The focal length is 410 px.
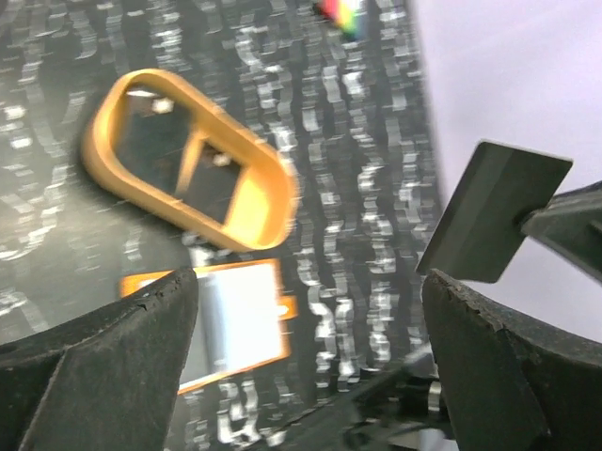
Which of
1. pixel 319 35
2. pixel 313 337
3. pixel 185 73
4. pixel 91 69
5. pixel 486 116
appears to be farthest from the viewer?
pixel 486 116

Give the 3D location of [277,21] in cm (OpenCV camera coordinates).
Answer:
(-2.9, -25.4, 50.5)

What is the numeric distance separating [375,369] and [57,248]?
1.335 ft

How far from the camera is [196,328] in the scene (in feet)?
1.168

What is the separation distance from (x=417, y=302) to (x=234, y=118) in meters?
0.400

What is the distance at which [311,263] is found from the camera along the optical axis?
19.05 inches

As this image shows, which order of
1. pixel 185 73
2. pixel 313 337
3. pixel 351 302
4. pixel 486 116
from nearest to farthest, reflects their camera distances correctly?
1. pixel 185 73
2. pixel 313 337
3. pixel 351 302
4. pixel 486 116

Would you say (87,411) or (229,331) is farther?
(229,331)

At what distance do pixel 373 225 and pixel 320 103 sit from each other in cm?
18.5

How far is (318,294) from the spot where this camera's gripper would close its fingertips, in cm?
34.2

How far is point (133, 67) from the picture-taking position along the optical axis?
36.4 cm

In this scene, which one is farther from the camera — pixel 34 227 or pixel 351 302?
pixel 351 302

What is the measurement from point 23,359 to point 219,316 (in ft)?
1.018

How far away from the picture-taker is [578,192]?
218mm

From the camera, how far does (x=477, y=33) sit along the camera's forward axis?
28.61 inches

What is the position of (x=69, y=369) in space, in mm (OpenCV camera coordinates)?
(-41, 26, 73)

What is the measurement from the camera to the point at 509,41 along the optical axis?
688mm

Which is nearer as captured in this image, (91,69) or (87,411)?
(87,411)

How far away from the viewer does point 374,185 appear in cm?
60.1

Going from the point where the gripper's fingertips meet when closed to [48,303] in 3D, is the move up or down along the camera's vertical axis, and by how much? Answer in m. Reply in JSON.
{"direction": "down", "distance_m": 0.037}

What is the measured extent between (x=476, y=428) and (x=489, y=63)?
76.2 centimetres

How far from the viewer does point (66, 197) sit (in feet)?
1.020

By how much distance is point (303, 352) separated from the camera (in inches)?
17.83

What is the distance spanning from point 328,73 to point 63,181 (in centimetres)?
37.9

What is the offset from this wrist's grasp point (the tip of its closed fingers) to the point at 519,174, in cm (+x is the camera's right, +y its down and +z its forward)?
(10.7, -4.5, 5.0)

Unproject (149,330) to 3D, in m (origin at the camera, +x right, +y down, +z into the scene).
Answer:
(-0.040, 0.027, 0.107)

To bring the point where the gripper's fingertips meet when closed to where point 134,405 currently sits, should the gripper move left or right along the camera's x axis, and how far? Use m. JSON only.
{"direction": "left", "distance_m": 0.043}
